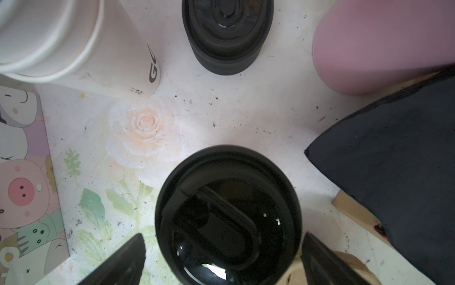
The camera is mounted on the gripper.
Query: Determine if the end effector, advanced 0.03 metres along its pointing direction, would still be short of the pink straw cup at column 382, row 42.
Result: yes
Query: how far left-right is the pink straw cup at column 382, row 42 relative to the hand
(in m) Round it. Leave out the unit. Use signs: + is right.
Result: 0.12
Query: Gripper-frame vertical error to the pink straw cup at column 382, row 42 (m)? Round it. Leave out the unit. Positive means down.
Result: -0.10
